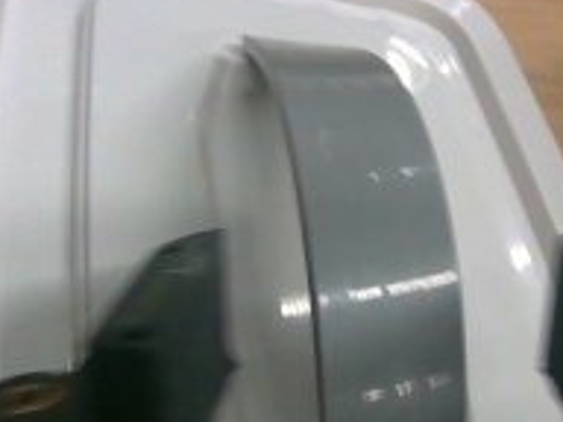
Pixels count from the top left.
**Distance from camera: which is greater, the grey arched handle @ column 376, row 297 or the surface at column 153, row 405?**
grey arched handle @ column 376, row 297

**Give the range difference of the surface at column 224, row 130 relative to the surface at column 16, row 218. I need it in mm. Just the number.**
30

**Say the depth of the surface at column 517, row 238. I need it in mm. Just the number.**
178

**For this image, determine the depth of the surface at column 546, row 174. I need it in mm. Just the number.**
194

